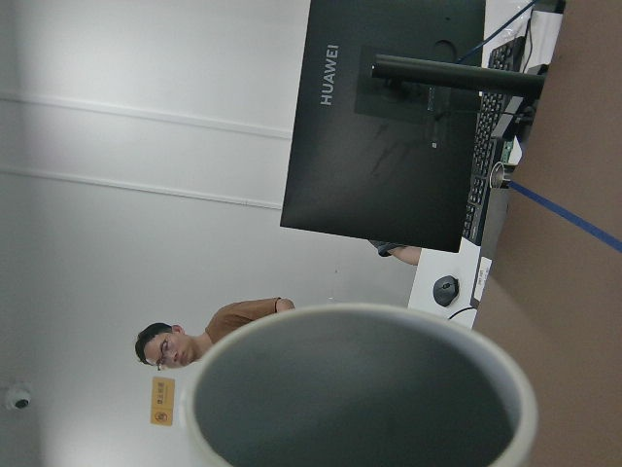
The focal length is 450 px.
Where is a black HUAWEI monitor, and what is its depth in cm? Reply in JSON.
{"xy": [390, 126], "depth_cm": 77.1}
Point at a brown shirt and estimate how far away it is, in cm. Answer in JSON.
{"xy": [218, 330], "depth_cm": 204.4}
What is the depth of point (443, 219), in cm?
78.0
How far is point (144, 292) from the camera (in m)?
2.80
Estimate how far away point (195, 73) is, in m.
2.45
